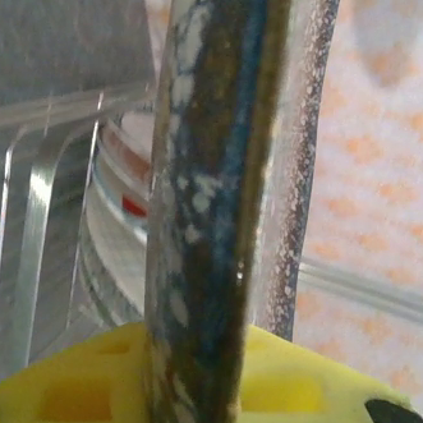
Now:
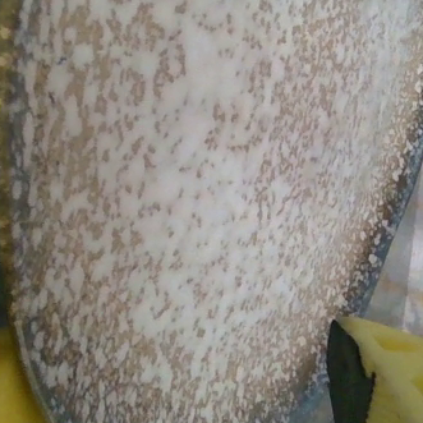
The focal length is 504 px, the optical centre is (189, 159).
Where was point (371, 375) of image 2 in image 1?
on the gripper
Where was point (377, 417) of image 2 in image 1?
on the gripper
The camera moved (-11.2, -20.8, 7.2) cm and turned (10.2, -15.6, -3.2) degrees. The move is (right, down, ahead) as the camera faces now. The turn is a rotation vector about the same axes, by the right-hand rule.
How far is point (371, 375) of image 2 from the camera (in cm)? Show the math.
Same point in image 1: it moves with the camera, so can't triangulate
Depth by eye ~ 7.1 cm
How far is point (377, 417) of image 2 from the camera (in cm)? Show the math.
Same point in image 1: it moves with the camera, so can't triangulate
Depth by eye ~ 6.8 cm
